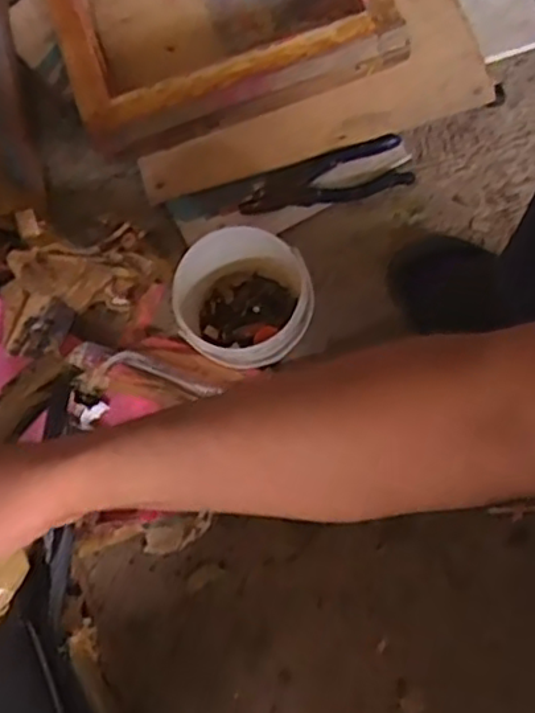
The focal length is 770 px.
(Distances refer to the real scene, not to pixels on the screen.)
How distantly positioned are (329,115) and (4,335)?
0.412 meters

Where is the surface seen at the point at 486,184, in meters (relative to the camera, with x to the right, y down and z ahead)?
(0.245, -0.192, 0.827)

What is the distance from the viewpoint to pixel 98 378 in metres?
0.756

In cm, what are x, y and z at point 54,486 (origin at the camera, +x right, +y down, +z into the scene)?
(-11.4, 6.9, 43.2)

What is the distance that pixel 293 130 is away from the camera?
84.2cm

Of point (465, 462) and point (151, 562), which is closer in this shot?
point (465, 462)

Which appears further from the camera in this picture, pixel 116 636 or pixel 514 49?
pixel 514 49

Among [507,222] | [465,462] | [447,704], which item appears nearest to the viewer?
[465,462]

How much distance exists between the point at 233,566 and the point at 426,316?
0.308 metres

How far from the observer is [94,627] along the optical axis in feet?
2.421

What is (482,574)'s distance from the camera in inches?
28.81

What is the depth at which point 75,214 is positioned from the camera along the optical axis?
0.897m

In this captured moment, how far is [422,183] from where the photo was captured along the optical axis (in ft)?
2.764

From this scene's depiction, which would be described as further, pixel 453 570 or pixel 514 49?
pixel 514 49

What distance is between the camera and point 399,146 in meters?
0.837

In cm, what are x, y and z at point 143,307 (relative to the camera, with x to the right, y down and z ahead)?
(-13.3, -5.4, 83.7)

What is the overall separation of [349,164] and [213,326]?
0.234 meters

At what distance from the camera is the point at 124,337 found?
82.4cm

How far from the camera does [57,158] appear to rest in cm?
88.1

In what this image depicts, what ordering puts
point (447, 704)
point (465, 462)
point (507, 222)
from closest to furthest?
point (465, 462) < point (447, 704) < point (507, 222)

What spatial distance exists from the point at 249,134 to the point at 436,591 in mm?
514

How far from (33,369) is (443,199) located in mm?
478

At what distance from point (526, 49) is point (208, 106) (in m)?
0.372
